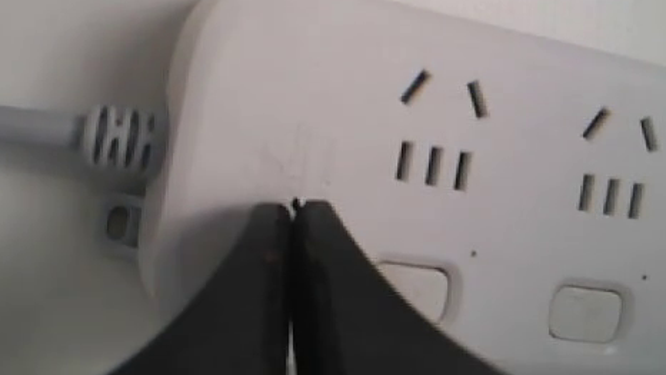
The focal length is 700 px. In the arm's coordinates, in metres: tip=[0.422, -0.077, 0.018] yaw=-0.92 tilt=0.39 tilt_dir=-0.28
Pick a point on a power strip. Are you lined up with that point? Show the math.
Power strip: at (540, 188)
Spot straight below the gripper: (237, 219)
Gap right in the image ≈ 0.054 m
Gap up in the image ≈ 0.010 m
Image right, in the arm's axes = (cos(yaw), sin(yaw)) = (cos(-0.92), sin(-0.92)) = (0.606, -0.796)
Image up, in the arm's axes = (-sin(yaw), cos(yaw)) = (0.796, 0.606)
Move = gap right · image right + gap up · image up = 0.054 · (0.606, -0.796) + 0.010 · (0.796, 0.606) = (0.041, -0.037) m
Goal = tip + move = (0.422, -0.077) + (0.041, -0.037) = (0.463, -0.114) m
Length of the move = √(0.041² + (-0.037)²) = 0.055 m
Lined up (within 0.02 m)? 0.055 ≥ 0.02, so no
